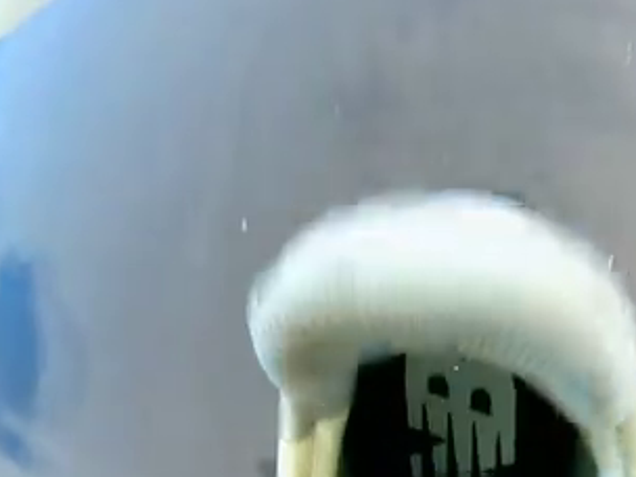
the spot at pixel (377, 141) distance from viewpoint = 17.8 centimeters
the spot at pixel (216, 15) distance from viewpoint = 24.3 centimeters
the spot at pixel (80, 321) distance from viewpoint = 21.9 centimeters
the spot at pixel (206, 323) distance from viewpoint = 18.6 centimeters
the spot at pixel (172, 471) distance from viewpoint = 17.6 centimeters
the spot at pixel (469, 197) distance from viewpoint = 15.8 centimeters
